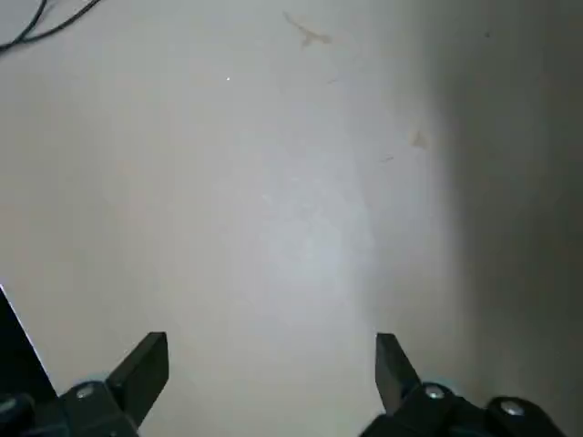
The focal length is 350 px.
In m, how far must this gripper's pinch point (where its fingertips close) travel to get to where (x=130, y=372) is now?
0.063

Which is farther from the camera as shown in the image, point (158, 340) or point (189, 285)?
point (189, 285)

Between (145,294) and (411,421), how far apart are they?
625mm

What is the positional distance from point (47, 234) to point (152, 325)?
255mm

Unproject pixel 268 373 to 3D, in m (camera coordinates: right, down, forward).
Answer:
(-0.043, 0.263, 0.616)

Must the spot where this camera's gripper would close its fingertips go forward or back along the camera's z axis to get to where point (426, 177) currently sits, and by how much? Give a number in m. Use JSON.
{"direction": "forward", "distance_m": 0.316}

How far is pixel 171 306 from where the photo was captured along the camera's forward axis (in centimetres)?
62.2

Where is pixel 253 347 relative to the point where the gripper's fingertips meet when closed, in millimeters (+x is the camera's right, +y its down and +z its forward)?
(-59, 162, 451)

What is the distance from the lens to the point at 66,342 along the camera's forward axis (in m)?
0.710

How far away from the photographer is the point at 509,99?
426 mm

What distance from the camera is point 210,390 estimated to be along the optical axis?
65.6cm

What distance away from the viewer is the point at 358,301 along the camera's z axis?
54.1 cm

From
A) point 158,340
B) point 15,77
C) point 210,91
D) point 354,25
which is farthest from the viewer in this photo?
point 15,77

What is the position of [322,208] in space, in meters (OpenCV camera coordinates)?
(0.042, -0.021, 0.513)

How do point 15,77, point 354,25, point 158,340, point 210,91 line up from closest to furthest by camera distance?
point 158,340 → point 354,25 → point 210,91 → point 15,77

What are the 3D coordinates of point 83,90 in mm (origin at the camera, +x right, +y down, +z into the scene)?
(-328, -208, 547)

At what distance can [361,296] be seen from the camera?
1.765 feet

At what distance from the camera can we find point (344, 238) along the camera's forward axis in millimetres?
518

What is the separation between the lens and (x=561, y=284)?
1.541 ft

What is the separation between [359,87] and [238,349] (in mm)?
463

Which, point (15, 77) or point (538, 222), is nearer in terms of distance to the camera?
point (538, 222)

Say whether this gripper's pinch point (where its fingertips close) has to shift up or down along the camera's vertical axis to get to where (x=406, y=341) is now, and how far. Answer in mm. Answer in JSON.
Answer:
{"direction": "down", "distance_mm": 132}

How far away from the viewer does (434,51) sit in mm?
430

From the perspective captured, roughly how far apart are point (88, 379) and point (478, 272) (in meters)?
0.766

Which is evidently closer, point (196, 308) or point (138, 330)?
point (196, 308)

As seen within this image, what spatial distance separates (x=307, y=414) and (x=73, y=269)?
0.503 metres

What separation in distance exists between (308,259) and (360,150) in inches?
7.05
